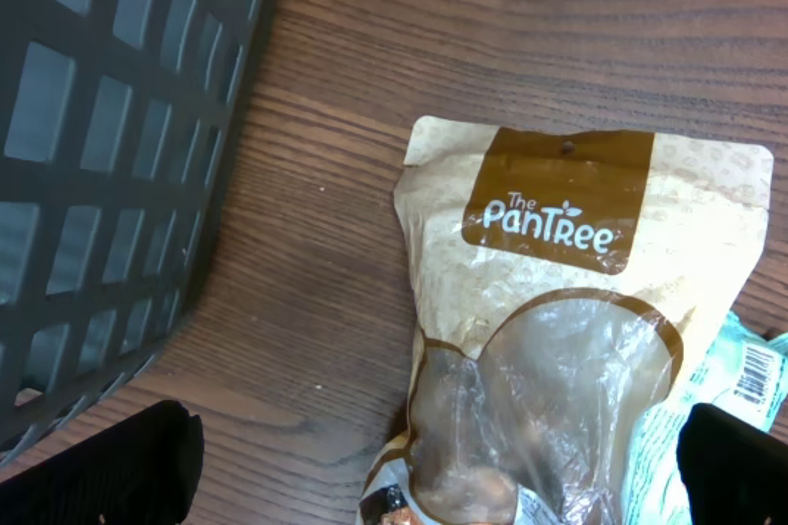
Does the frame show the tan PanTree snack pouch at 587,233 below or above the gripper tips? above
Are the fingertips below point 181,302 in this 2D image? yes
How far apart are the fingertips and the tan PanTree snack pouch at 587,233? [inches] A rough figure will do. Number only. 5
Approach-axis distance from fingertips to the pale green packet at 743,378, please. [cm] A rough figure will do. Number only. 10
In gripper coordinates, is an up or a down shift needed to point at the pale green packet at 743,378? down
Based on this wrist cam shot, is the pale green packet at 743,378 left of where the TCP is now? no
